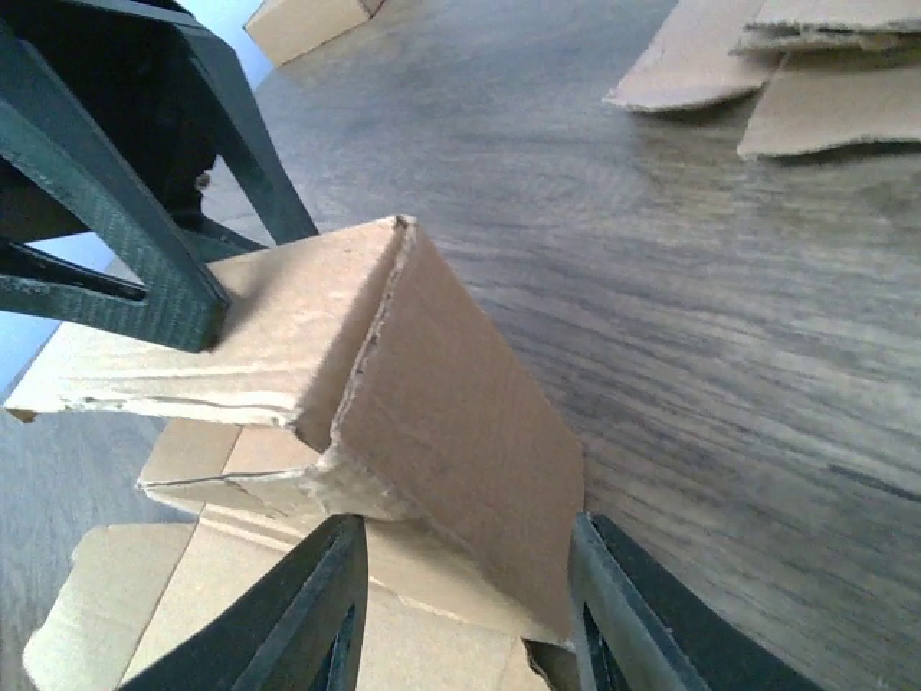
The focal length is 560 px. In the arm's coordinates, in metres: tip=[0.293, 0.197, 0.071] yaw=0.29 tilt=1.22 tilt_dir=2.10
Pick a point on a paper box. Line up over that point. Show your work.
Paper box: at (369, 395)
Going straight down, the gripper lands at: (602, 629)
Gap right in the picture ≈ -0.002 m
Gap up in the picture ≈ 0.016 m
Picture right, in the arm's axes = (cos(yaw), sin(yaw)) = (cos(0.29), sin(0.29)) = (0.958, 0.286)
Picture up, in the arm's axes = (-sin(yaw), cos(yaw)) = (-0.286, 0.958)
Move = gap right × picture right + gap up × picture up = -0.002 × (0.958, 0.286) + 0.016 × (-0.286, 0.958) = (-0.006, 0.015) m
Target = tip + move = (0.293, 0.197) + (-0.006, 0.015) = (0.287, 0.212) m
Distance to move = √((-0.006)² + 0.015²) = 0.016 m
Already lined up (within 0.02 m)? 0.016 < 0.02, so yes
